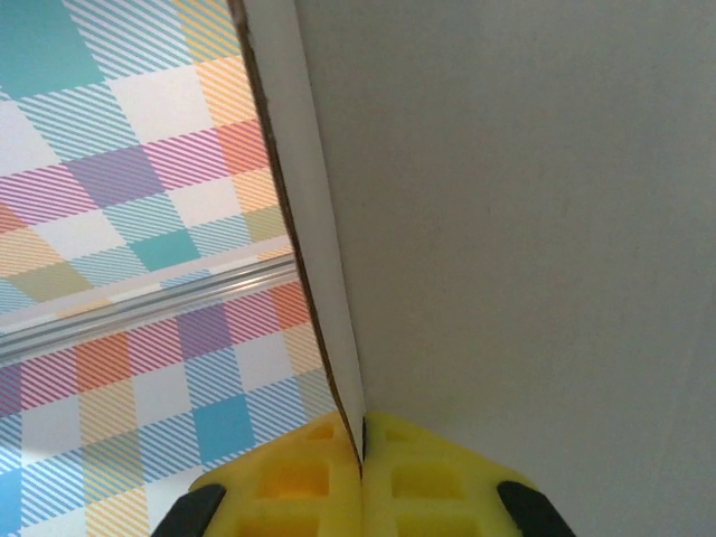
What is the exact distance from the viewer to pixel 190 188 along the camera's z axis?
60.3cm

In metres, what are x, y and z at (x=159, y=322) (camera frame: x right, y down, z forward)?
(-0.348, 0.095, 0.788)

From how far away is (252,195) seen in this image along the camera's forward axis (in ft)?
2.153

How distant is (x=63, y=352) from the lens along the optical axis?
2.487ft

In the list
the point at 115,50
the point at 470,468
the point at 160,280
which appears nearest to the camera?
the point at 470,468

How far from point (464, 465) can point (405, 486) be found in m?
0.011

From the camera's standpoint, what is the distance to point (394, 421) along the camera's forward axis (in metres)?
0.084

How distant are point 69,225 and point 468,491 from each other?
66.2 centimetres

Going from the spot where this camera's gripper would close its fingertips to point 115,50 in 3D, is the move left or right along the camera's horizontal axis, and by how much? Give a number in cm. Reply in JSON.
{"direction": "left", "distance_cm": 22.9}

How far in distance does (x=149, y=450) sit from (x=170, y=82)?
0.548 metres

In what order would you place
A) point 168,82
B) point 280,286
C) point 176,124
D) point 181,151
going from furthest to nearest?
point 280,286 > point 181,151 > point 176,124 > point 168,82

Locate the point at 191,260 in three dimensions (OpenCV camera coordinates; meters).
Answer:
(-0.273, -0.017, 0.743)

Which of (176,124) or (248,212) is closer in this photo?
(176,124)

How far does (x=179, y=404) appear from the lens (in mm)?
722

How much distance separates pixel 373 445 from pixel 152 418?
0.746m

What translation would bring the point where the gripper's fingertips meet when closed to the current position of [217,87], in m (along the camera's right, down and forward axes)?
(-0.152, -0.238, 0.393)

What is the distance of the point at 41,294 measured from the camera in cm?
68.6

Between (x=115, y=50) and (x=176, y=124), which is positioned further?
(x=176, y=124)

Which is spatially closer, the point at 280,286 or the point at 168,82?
the point at 168,82

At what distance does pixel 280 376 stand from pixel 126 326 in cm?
29.3

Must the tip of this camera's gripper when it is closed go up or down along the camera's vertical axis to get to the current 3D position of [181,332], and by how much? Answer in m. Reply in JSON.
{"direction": "down", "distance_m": 0.077}

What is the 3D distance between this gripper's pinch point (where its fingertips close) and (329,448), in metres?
0.019

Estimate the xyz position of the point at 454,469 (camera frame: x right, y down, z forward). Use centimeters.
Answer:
(1.6, 3.1, 6.9)

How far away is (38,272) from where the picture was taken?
2.096ft

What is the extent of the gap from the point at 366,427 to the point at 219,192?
1.956 feet

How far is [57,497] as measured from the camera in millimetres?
654

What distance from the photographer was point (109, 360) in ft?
2.473
